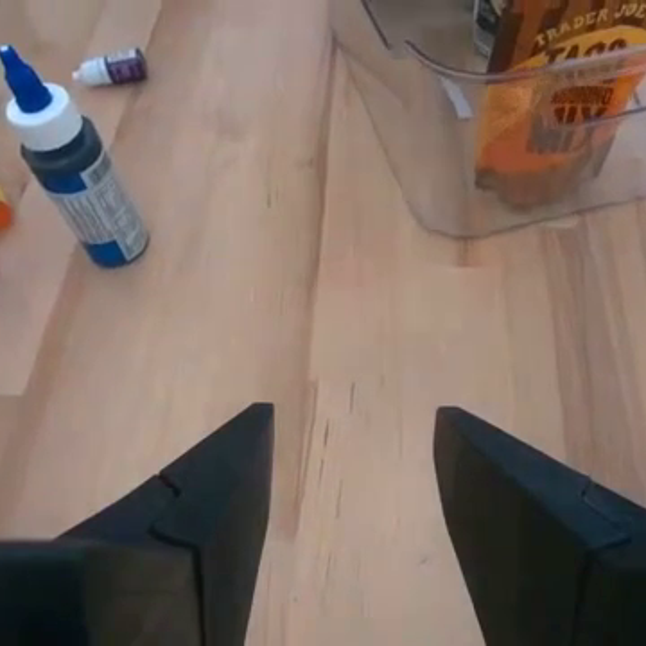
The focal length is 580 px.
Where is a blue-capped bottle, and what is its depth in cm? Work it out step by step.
Location: (61, 149)
Opposite edges: (0, 49), (131, 259)
Size in pixels = √((131 − 0)² + (259 − 49)²) = 248 px
True size ≈ 11.5 cm
Distance from the camera = focal length × true size ÷ size in pixels = 580 × 11.5 ÷ 248 = 26.9 cm
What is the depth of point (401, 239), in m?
0.309
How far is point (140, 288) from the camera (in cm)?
30.9
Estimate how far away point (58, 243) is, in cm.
33.1
